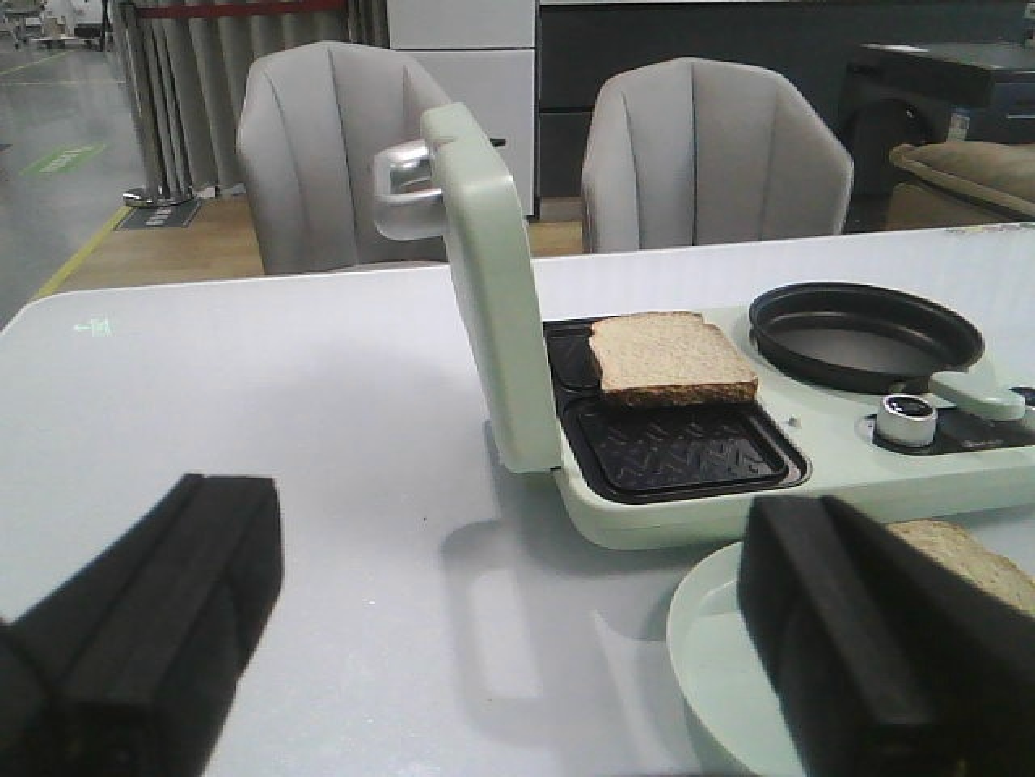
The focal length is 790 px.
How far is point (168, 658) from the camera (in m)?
0.07
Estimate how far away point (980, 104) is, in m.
1.91
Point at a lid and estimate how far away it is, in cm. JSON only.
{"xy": [487, 238], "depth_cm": 35.7}
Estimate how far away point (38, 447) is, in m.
0.60
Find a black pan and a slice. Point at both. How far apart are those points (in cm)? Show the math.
Black pan: pixel (861, 339), depth ≈ 64.0 cm
Slice: pixel (659, 360), depth ≈ 57.0 cm
Difference in the image plane ≈ 17.5 cm
Depth difference = 64.0 − 57.0 = 7.0 cm
Total distance = √(difference in the image plane² + depth difference²) = √(17.5² + 7.0²) = 18.8 cm
